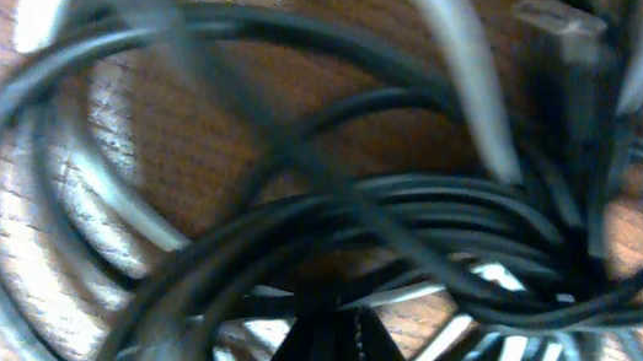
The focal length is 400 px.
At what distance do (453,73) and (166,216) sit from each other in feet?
0.20

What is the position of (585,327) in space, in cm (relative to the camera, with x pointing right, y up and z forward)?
(5.7, -3.2, 8.2)

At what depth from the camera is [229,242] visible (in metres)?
0.08

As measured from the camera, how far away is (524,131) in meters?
0.08

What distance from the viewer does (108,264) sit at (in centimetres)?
8.2

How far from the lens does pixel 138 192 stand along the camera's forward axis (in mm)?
77

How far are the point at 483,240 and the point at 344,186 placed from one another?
30 mm

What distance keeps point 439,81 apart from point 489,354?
0.07m

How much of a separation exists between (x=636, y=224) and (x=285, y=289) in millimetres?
87

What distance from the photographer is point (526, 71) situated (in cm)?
7.7

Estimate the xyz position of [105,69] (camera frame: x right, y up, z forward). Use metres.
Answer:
(-0.037, 0.019, 0.069)

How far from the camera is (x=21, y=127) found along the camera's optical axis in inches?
2.78

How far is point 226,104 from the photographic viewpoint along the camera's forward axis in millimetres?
73

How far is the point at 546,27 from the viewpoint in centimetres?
7.4

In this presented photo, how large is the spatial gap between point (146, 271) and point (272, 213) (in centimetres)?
3.0

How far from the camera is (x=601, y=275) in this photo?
0.265 feet

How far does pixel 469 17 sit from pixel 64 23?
0.225 ft

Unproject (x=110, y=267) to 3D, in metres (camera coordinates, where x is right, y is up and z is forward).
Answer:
(-0.043, -0.018, 0.082)
